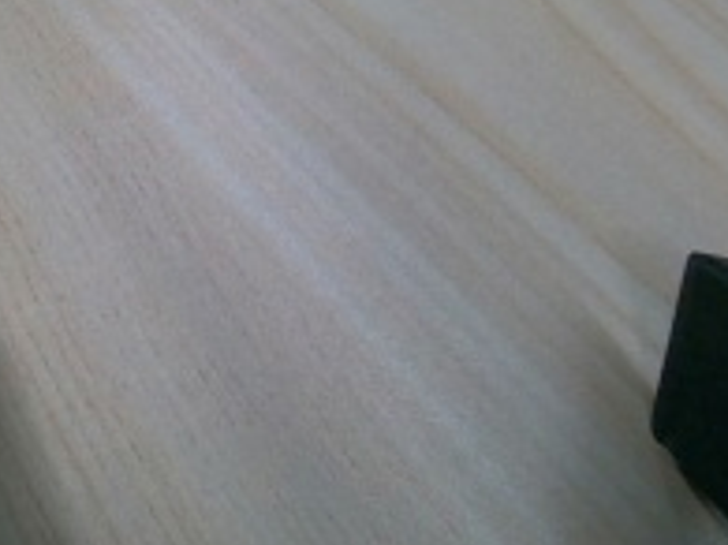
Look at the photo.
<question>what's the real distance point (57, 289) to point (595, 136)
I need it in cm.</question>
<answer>About 7.9 cm apart.</answer>
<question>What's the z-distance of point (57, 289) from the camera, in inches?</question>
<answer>The depth is 3.9 in.</answer>
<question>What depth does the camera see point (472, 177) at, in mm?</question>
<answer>Close to 118 mm.</answer>
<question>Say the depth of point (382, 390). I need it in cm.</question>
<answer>Point (382, 390) sits about 10.3 cm away.</answer>
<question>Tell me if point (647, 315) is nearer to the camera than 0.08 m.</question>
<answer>No</answer>
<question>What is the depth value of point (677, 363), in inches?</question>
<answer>Around 3.5 in.</answer>
